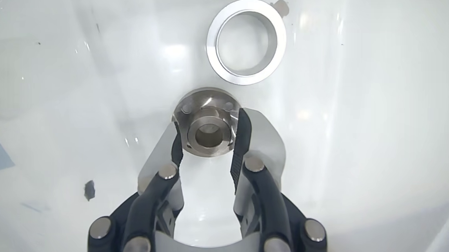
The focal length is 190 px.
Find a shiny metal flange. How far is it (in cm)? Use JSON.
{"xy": [205, 114], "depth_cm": 13.0}
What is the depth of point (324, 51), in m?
0.141
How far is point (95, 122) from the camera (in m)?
0.154
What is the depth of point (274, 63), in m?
0.127
